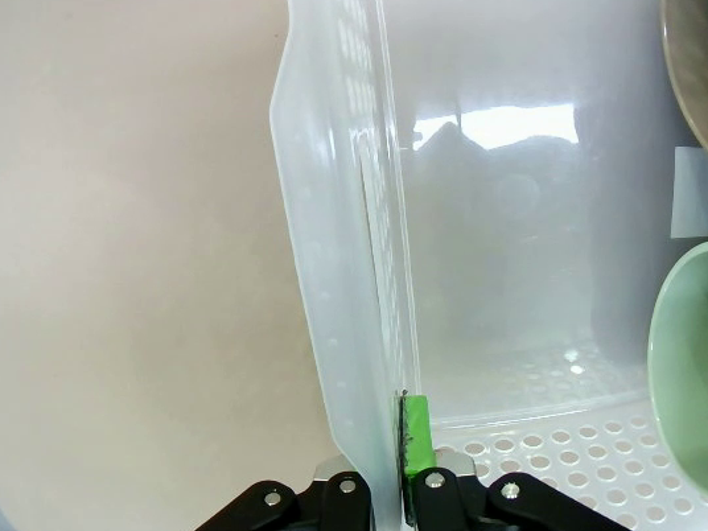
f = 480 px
Find the distance between the spot at (159, 15) and the camera.
Approximately 6.4 inches
Distance of the spot at (31, 38) relative to the spot at (128, 489)?
Approximately 10.7 inches
Relative to the camera, is the spot at (336, 177) nearer than the spot at (665, 493)? Reply YES or NO.
YES
Judge whether the spot at (443, 452) lies more than 2 inches away from the camera. Reply YES or NO.
YES
Give me the range from the camera to the spot at (128, 489).
Approximately 10.6 inches
Could you estimate how far the spot at (474, 338) is from the camera?
Approximately 7.8 inches
